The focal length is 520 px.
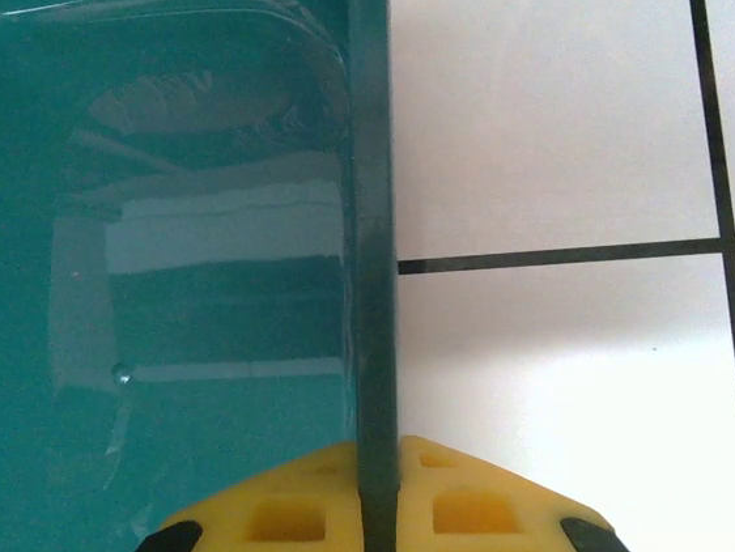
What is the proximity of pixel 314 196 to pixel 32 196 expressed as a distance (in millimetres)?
97

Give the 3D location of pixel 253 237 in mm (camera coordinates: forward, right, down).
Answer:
(158, -35, -12)

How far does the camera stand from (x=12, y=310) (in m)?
0.17

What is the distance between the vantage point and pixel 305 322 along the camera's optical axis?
0.15 meters

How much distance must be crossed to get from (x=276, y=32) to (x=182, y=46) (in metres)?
0.03

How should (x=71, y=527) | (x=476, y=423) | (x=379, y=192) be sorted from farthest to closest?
(x=71, y=527), (x=476, y=423), (x=379, y=192)

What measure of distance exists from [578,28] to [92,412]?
0.19m

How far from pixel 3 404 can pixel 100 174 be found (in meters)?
0.08

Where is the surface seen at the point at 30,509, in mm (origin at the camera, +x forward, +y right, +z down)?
(166, -110, 76)

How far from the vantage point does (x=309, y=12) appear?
15.7cm

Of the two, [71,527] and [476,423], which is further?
[71,527]

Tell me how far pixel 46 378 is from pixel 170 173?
79 millimetres

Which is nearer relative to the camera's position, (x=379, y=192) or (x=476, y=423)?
(x=379, y=192)

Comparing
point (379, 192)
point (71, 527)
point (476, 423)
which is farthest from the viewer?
point (71, 527)

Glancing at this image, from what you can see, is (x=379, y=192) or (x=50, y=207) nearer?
(x=379, y=192)

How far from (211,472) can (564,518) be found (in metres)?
0.12

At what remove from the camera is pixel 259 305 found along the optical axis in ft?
0.51

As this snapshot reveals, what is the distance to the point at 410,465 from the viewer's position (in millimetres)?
77

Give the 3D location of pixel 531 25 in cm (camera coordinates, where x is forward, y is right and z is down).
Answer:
(14.4, 4.6, -7.0)

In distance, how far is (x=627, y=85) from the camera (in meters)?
0.14

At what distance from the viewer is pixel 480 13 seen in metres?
0.15

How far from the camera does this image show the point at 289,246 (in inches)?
6.14

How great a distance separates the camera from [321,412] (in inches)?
5.91
